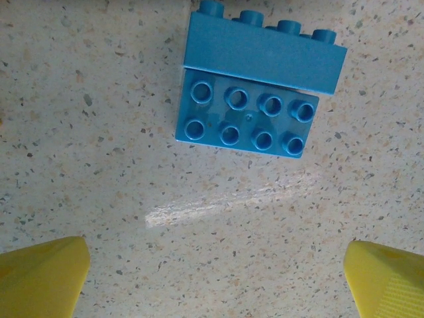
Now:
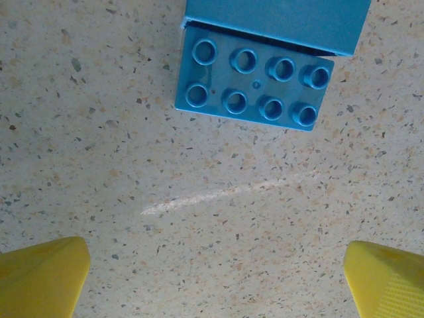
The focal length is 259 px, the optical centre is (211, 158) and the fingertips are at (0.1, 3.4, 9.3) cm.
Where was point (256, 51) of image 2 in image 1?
[247, 90]
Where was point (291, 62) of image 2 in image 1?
[279, 99]
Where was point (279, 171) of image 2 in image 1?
[273, 192]
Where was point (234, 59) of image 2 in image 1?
[228, 97]
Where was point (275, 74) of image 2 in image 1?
[265, 110]
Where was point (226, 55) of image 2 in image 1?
[220, 94]
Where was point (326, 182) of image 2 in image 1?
[318, 202]
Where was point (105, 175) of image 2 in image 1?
[111, 197]
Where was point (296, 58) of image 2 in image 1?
[284, 95]
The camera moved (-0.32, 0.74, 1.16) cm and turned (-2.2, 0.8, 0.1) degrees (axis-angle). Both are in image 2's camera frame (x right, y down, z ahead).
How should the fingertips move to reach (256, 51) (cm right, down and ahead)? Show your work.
Same point in image 1: (247, 90)
Lens distortion: small
Corrected for the turn = (247, 90) rotated by (2.2, -0.8, -0.1) degrees = (244, 79)
Parallax in y = 79 − 51 = 28 px
Pixels from centre = 79 − 158 = -79 px
Depth = (focal length × move down − pixels from centre × move ahead) / parallax = (259 × 0.74 − (-79) × 1.16) / 28 = (191.66 − (-91.64)) / 28 = 283.3 / 28 = 10.1 cm
Right of the camera = (x − centre x) × depth / focal length = (256 − 211) × 10.1 / 259 = 1.8 cm
Down from the camera = (y − centre y) × depth / focal length = (51 − 158) × 10.1 / 259 = -4.2 cm
From the fingertips = (right, down, depth) − fingertips = (1.8, -4.2, 10.1) − (0.1, 3.4, 9.3) = (1.7, -7.6, 0.8) cm
Between the fingers? no
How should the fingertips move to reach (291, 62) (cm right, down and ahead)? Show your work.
Same point in image 1: (279, 99)
Lens distortion: small
Corrected for the turn = (279, 99) rotated by (2.2, -0.8, -0.1) degrees = (276, 89)
Parallax in y = 89 − 62 = 27 px
Pixels from centre = 89 − 158 = -69 px
Depth = (focal length × move down − pixels from centre × move ahead) / parallax = (259 × 0.74 − (-69) × 1.16) / 27 = (191.66 − (-80.04)) / 27 = 271.7 / 27 = 10.1 cm
Right of the camera = (x − centre x) × depth / focal length = (291 − 211) × 10.1 / 259 = 3.1 cm
Down from the camera = (y − centre y) × depth / focal length = (62 − 158) × 10.1 / 259 = -3.7 cm
From the fingertips = (right, down, depth) − fingertips = (3.1, -3.7, 10.1) − (0.1, 3.4, 9.3) = (3.0, -7.1, 0.8) cm
Between the fingers? no
